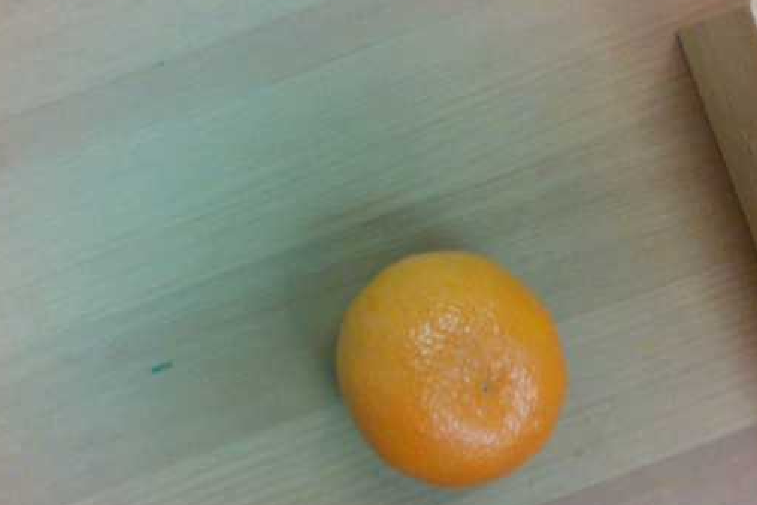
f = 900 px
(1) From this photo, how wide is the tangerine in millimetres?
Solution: approx. 48 millimeters
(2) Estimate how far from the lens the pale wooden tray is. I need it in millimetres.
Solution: approx. 221 millimeters
